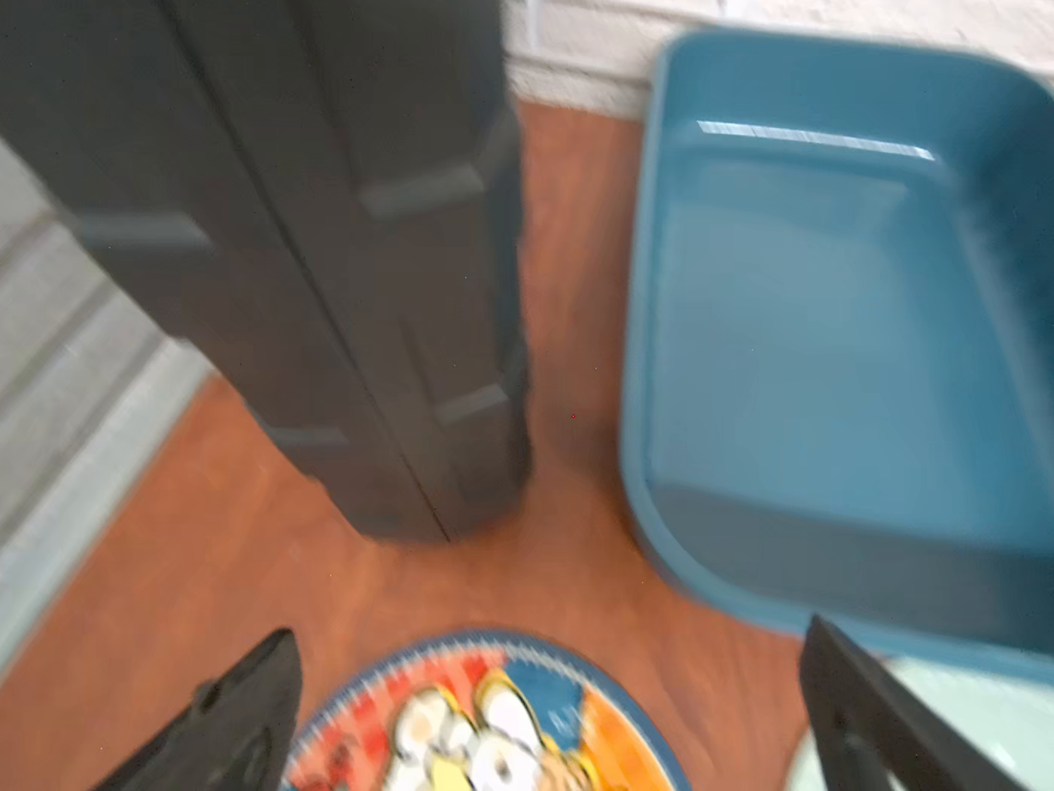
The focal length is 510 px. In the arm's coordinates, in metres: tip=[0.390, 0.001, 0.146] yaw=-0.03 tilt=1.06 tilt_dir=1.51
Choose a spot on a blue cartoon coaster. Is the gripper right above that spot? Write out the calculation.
Blue cartoon coaster: pixel (493, 733)
Going straight down, the gripper lands at: (541, 677)
Error right in the picture ≈ -0.018 m
Error up in the picture ≈ -0.018 m
Picture right, in the arm's axes = (cos(yaw), sin(yaw)) = (cos(-0.03), sin(-0.03)) = (1.000, -0.030)
Picture up, in the arm's axes = (-sin(yaw), cos(yaw)) = (0.030, 1.000)
Move = error right × picture right + error up × picture up = -0.018 × (1.000, -0.030) + (-0.018) × (0.030, 1.000) = (-0.019, -0.017) m
Target = tip + move = (0.390, 0.001) + (-0.019, -0.017) = (0.371, -0.016) m
Length of the move = √((-0.019)² + (-0.017)²) = 0.025 m
Lined up (within 0.02 m)? 0.025 ≥ 0.02, so no
